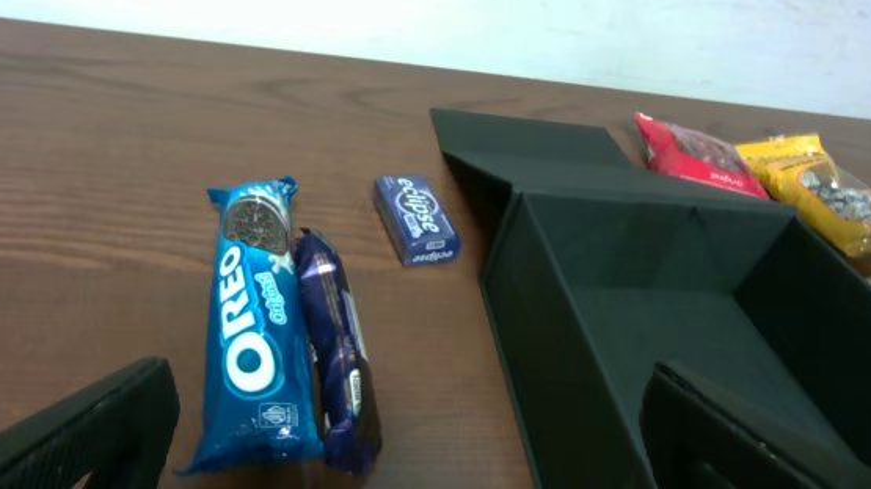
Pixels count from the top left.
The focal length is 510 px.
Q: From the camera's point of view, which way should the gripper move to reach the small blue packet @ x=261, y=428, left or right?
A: left
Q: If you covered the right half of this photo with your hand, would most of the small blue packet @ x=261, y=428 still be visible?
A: yes
